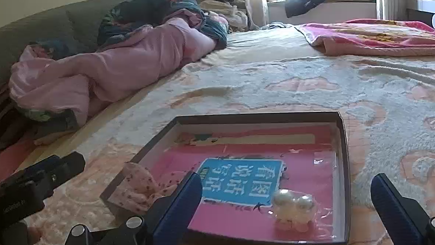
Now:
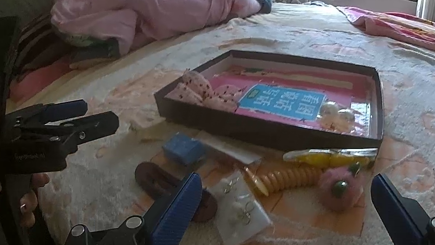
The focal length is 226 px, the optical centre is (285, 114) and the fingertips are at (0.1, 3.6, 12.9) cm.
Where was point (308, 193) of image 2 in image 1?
out of view
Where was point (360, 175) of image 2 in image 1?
out of view
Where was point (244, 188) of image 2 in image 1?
out of view
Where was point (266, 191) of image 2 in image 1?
out of view
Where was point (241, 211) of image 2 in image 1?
out of view
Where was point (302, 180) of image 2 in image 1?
out of view
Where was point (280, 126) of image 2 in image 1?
[229, 239]
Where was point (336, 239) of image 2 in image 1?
out of view
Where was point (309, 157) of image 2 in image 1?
out of view
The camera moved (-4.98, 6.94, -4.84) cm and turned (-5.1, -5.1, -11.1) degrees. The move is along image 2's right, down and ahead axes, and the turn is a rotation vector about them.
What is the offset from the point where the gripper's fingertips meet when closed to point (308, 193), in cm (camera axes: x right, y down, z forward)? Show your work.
In image 1: out of view, so can't triangulate
Depth by eye ≈ 19.2 cm
Right of the camera ≈ 2.0 cm
Down from the camera ≈ 7.0 cm
From the fingertips = (right, down, depth) - fingertips = (2.0, 7.0, 19.2) - (0.1, 3.6, 12.9) = (1.9, 3.4, 6.3) cm
Between the fingers? no
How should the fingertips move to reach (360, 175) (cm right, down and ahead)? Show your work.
In image 1: out of view, so can't triangulate
Depth by eye ≈ 17.8 cm
Right of the camera ≈ 6.3 cm
Down from the camera ≈ 5.1 cm
From the fingertips = (right, down, depth) - fingertips = (6.3, 5.1, 17.8) - (0.1, 3.6, 12.9) = (6.2, 1.5, 4.9) cm
Between the fingers? no
